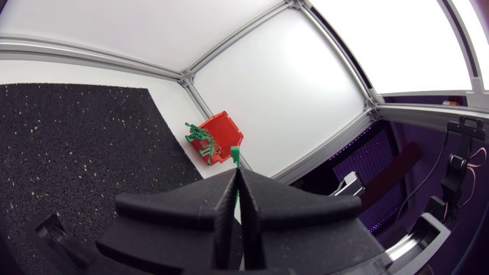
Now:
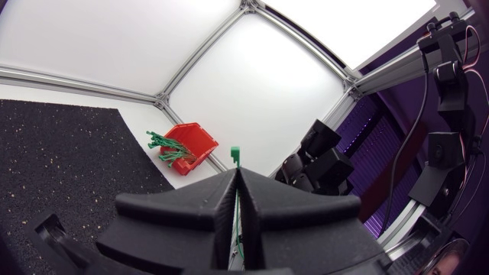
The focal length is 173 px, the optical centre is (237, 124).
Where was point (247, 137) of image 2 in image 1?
[269, 132]
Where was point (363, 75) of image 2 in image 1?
[385, 102]
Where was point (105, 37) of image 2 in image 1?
[146, 7]
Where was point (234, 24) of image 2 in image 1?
[276, 16]
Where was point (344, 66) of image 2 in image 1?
[370, 87]
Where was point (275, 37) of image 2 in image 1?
[314, 40]
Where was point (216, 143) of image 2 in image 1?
[241, 135]
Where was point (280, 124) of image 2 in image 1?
[301, 126]
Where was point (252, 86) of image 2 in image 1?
[283, 84]
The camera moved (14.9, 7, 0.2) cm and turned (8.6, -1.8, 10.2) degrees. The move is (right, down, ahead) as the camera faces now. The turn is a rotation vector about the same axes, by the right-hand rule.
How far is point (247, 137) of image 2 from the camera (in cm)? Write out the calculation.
In image 1: (269, 132)
Lens distortion: small
With the camera's turn undone = (269, 132) rotated by (-8.6, 1.8, -10.2) degrees = (278, 152)
Shift in x = 278 − 247 = 31 px
Pixels from centre = 278 − 237 = 41 px
Depth = (focal length × move right − pixels from centre × move ahead) / shift = (173 × 14.9 − 41 × 0.2) / 31 = (2577.7 − 8.2) / 31 = 2569.5 / 31 = 82.9 cm
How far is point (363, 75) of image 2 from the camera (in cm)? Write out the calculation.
In image 1: (385, 102)
Lens distortion: too large to triangulate
Depth by eye ≈ 59.6 cm
